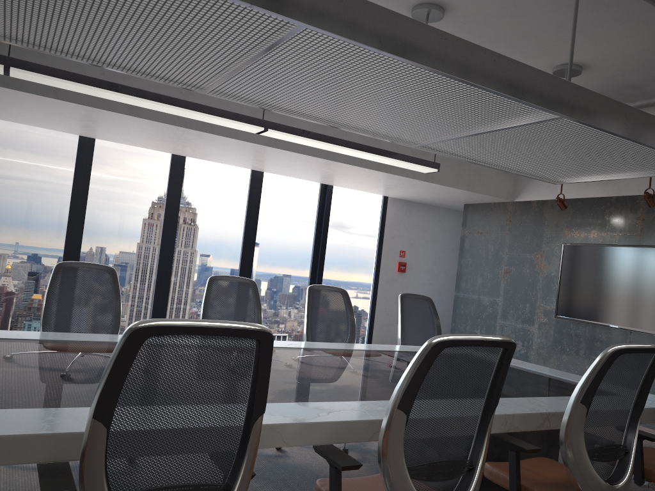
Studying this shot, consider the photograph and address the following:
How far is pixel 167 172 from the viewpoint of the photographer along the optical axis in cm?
756

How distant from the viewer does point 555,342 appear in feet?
23.6

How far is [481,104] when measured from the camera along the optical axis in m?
3.13

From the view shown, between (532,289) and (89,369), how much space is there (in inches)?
249

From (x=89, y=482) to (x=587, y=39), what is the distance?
15.2 feet

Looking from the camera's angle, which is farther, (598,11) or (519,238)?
(519,238)

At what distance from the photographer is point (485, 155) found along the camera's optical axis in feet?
14.3

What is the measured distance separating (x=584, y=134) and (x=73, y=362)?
3137 millimetres

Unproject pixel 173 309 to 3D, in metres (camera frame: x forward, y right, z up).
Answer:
(7.65, -2.08, -0.86)

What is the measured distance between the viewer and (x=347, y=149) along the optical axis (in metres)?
5.41

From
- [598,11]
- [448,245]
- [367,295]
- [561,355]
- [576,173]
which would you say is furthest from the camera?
[448,245]

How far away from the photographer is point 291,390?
102 inches

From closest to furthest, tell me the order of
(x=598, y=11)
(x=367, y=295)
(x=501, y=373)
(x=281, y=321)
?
(x=501, y=373) < (x=598, y=11) < (x=281, y=321) < (x=367, y=295)

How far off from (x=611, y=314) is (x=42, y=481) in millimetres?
6312

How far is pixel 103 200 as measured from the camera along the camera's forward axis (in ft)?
23.5

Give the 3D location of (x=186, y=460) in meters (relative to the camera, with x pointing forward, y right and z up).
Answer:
(1.60, -0.40, -0.61)

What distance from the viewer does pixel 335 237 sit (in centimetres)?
881

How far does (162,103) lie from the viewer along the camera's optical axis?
454 centimetres

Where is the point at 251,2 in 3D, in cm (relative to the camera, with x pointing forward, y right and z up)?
(218, -29, 94)

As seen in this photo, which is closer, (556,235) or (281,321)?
(556,235)

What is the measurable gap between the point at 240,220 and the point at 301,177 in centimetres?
107

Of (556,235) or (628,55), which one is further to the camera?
(556,235)

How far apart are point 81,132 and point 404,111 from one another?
4.63 m
